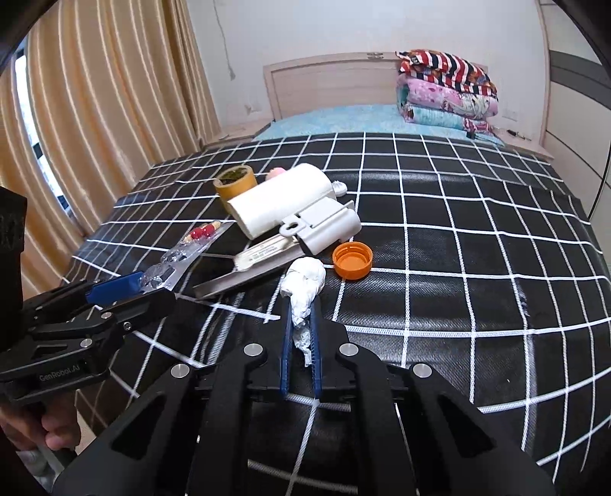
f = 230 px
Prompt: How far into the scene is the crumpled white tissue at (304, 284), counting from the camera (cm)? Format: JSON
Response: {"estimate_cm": 12.9}

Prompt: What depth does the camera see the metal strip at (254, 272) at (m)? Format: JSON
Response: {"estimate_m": 0.183}

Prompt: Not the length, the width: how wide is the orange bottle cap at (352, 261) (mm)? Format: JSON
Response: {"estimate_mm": 30}

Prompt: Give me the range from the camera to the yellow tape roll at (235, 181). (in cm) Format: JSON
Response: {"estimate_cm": 24.9}

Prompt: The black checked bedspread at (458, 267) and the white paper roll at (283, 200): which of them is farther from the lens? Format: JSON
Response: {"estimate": "white paper roll"}

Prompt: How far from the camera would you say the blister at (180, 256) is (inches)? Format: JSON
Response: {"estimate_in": 6.5}

